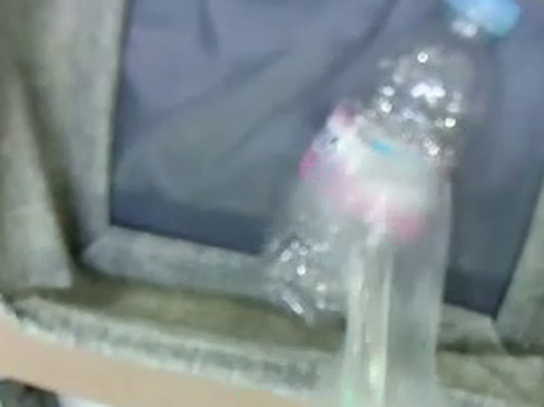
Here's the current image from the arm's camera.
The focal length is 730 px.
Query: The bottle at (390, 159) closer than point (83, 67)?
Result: Yes
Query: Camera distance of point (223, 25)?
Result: About 34.2 cm
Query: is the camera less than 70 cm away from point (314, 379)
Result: Yes
